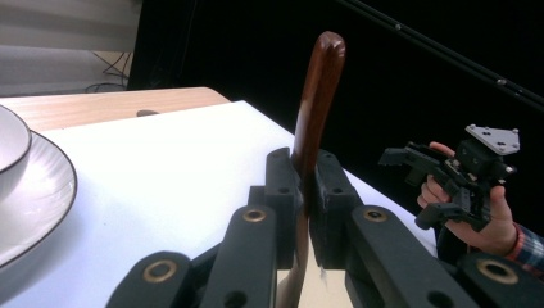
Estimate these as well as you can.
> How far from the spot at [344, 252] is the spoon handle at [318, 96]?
about 0.045m
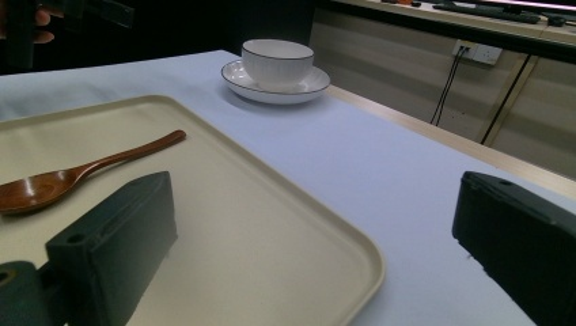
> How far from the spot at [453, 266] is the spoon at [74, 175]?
about 0.329m
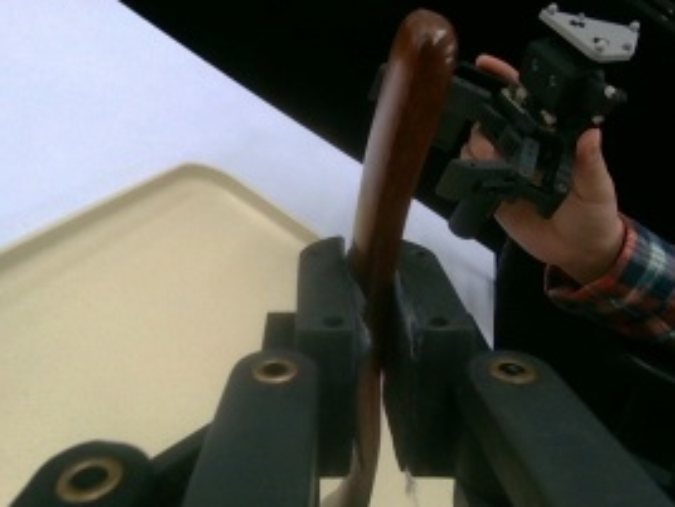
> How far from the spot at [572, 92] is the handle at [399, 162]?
about 0.302m
